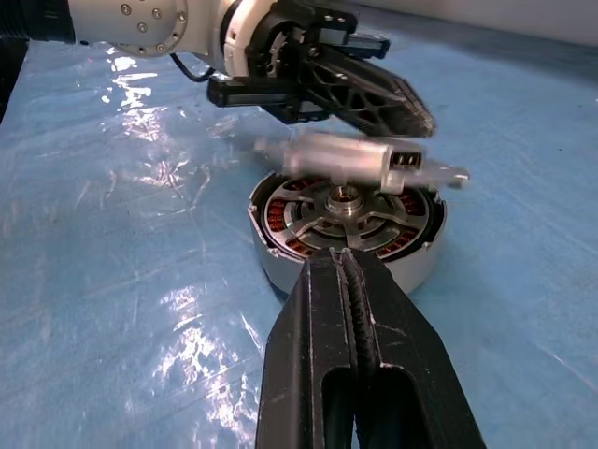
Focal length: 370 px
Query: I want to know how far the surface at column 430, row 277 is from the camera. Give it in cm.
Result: The camera is 18.6 cm from the surface at column 430, row 277.
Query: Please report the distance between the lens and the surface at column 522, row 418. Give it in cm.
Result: That's 13.3 cm.
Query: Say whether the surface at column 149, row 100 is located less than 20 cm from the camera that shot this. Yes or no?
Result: No
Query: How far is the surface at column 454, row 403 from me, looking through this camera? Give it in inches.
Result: The depth is 2.2 in.
